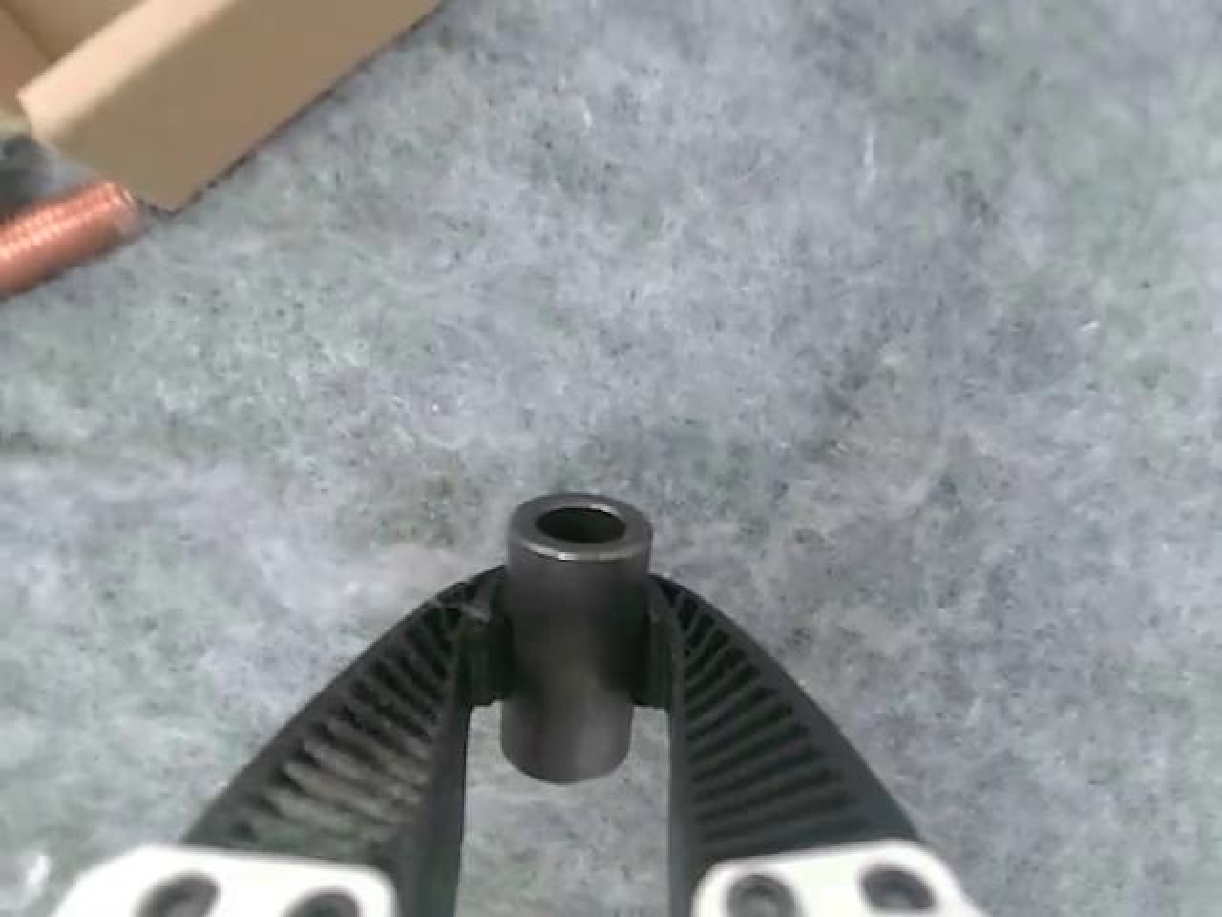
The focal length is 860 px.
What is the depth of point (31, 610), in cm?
13.3
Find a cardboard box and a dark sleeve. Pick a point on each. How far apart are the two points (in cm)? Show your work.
Cardboard box: at (212, 79), depth ≈ 10.8 cm
Dark sleeve: at (575, 660), depth ≈ 11.4 cm
Gap across the image ≈ 8.7 cm
Depth gap = 11.4 − 10.8 = 0.6 cm
Straight-line distance = √(gap across the image² + depth gap²) = √(8.7² + 0.6²) = 8.7 cm
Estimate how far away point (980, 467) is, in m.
0.150
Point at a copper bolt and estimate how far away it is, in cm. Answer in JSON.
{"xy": [67, 234], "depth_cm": 13.0}
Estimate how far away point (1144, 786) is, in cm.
15.4
